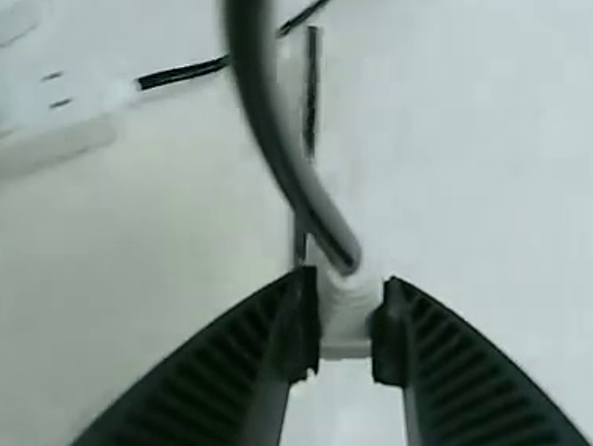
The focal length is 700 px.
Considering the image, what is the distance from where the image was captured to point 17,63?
0.29m

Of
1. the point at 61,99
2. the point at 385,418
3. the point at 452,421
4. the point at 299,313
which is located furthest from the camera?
the point at 61,99

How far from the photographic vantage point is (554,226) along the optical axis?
0.843 ft

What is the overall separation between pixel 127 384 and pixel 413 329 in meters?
0.15

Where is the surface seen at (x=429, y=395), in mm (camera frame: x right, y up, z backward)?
(20, -26, -104)

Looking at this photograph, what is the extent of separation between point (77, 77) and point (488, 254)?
17.3cm

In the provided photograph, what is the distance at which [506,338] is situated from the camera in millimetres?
241

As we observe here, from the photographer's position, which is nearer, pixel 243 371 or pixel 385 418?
pixel 243 371

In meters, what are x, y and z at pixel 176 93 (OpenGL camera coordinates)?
(-0.047, 0.052, -0.287)

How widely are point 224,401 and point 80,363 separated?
157 mm

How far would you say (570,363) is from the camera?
0.24m

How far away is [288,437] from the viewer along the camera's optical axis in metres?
0.23

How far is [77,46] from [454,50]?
0.15m

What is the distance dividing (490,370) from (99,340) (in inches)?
6.77

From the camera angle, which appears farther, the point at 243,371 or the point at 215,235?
the point at 215,235

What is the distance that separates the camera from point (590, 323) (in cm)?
24.2

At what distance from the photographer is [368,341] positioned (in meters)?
0.14

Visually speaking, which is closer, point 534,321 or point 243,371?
point 243,371

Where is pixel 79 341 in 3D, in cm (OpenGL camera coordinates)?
(-7.2, -4.0, -24.9)

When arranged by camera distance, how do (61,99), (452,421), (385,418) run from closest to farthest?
(452,421) < (385,418) < (61,99)

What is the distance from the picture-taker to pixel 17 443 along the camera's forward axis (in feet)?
0.78

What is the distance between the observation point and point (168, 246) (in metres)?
0.26

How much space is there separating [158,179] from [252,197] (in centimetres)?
3.6
